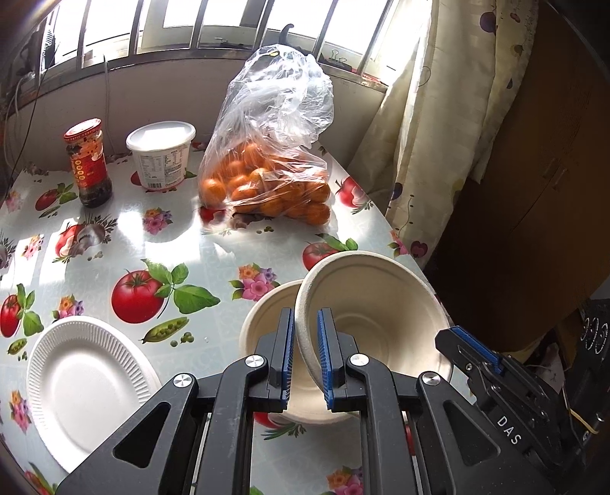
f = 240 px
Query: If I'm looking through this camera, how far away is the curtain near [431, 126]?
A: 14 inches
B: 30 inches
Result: A
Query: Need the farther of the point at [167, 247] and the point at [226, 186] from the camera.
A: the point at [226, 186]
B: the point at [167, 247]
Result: A
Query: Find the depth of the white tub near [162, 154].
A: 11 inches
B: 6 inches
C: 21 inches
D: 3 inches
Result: A
